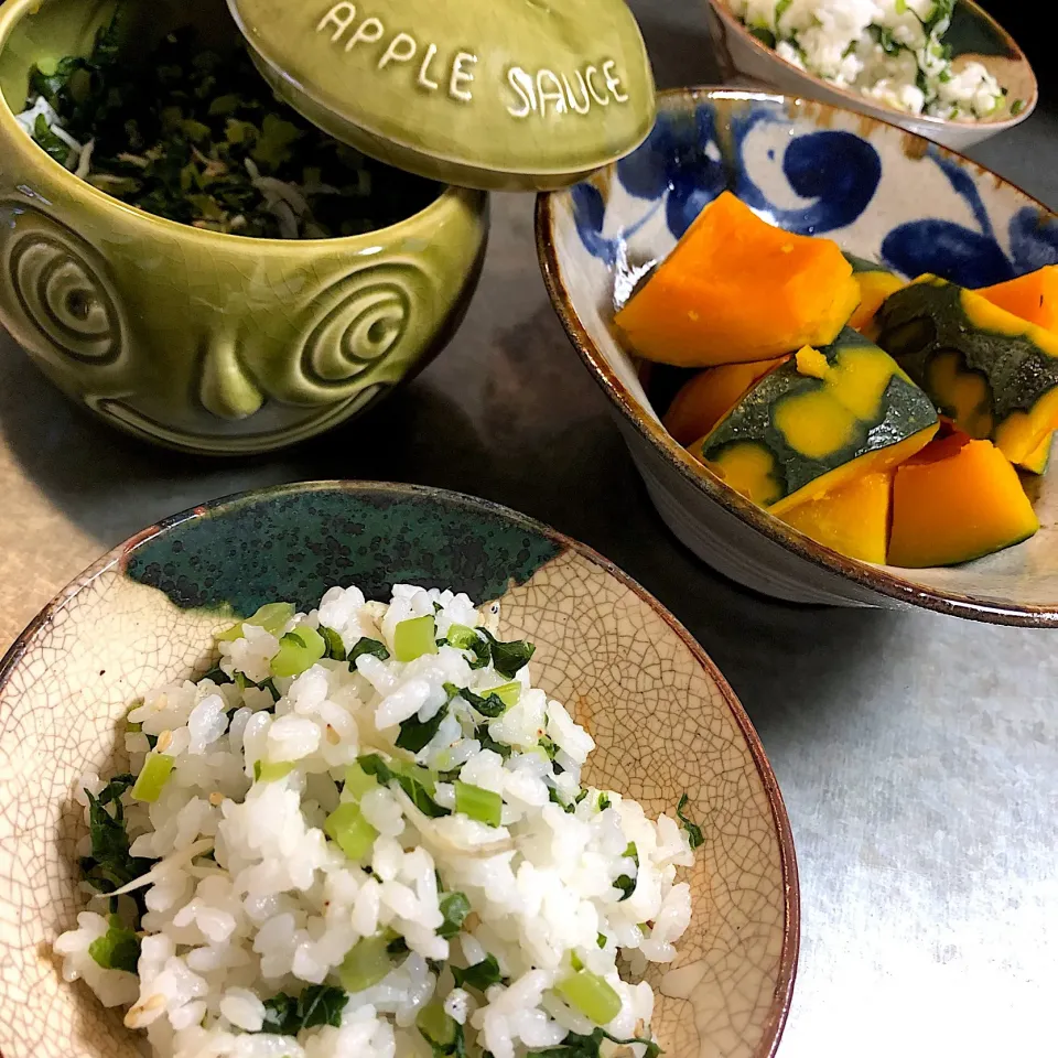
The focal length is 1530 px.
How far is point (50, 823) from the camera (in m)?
0.22
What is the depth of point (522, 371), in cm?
32.9
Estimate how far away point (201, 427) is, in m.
0.26
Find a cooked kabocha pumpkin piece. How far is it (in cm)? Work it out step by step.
Location: (738, 293)
Opposite edges: (615, 317), (851, 271)
Span in pixels = √((851 − 615)² + (317 − 271)²) = 240 px
Real span ≈ 4.3 cm
Distance from the camera = focal length × real span ÷ span in pixels = 1530 × 4.3 ÷ 240 = 27.4 cm
